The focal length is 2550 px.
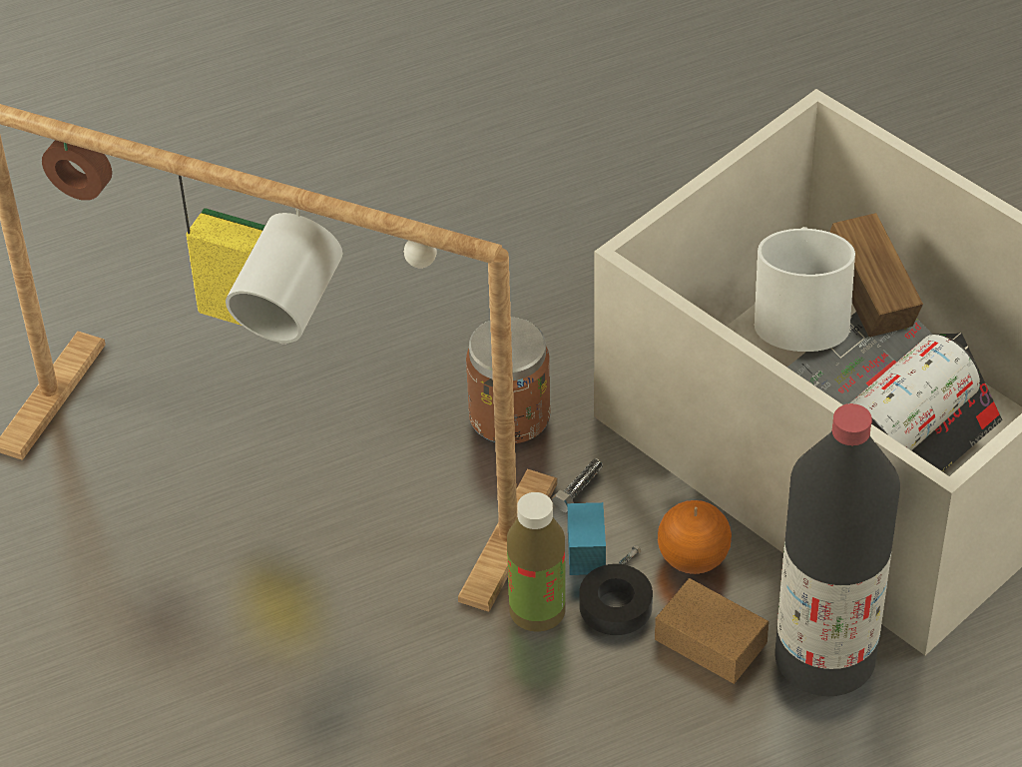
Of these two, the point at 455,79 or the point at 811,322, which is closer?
the point at 811,322

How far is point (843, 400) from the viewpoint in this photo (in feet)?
7.508

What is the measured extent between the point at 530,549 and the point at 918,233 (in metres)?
0.505

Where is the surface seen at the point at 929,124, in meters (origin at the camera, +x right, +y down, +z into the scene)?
(0.440, -0.272, 2.680)

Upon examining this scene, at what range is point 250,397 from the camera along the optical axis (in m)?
2.440

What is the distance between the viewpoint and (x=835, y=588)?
208.1cm

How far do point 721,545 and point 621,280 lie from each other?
9.86 inches

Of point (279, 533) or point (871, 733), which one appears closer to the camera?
point (871, 733)

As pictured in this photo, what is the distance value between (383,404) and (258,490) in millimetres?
153

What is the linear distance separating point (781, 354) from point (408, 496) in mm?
394

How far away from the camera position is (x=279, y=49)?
278.6cm

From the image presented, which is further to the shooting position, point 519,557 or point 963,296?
point 963,296

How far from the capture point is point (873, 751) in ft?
7.062

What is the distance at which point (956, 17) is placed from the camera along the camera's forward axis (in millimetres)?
2796

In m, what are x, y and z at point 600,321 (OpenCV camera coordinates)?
(0.081, -0.057, 2.309)

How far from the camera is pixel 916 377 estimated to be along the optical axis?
7.234 feet

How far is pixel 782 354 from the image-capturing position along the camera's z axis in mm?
2459
